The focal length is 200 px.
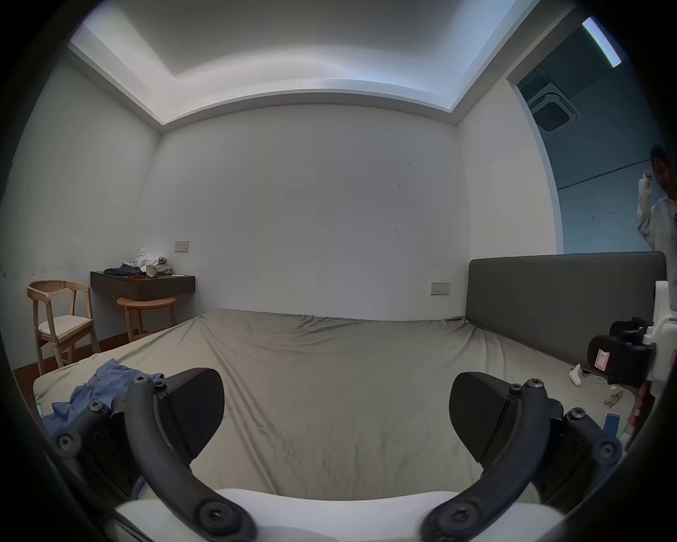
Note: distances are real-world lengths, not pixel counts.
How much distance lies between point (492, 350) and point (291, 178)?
177.6 centimetres

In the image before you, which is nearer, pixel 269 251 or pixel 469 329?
pixel 469 329

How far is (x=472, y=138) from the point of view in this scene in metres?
1.287

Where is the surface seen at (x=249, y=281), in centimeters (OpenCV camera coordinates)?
(-68.7, 7.2, 145.3)

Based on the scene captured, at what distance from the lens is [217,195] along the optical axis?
4.723 feet

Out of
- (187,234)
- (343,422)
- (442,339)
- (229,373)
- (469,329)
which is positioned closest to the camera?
(343,422)

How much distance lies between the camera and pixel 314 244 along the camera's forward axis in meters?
1.465

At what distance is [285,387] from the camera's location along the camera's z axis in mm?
552

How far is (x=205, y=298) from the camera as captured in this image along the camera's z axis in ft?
4.736

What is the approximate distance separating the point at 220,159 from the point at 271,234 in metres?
0.930

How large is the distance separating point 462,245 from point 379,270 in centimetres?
76.9

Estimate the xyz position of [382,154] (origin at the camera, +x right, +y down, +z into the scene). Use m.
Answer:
(0.360, -0.983, 1.470)

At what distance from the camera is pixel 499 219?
3.693 feet

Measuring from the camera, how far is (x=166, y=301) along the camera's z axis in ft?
3.236

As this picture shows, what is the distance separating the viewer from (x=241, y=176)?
4.741ft

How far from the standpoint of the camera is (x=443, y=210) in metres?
1.481

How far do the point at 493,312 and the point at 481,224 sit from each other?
711 millimetres

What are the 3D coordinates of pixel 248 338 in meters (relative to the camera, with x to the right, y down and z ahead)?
(-0.463, 0.340, 0.933)

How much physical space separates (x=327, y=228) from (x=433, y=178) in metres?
1.008

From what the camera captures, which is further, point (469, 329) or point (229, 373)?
point (469, 329)

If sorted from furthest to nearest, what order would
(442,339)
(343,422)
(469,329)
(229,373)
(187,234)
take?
(187,234)
(469,329)
(442,339)
(229,373)
(343,422)

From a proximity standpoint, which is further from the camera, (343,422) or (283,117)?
(283,117)

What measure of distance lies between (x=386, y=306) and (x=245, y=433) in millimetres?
1289
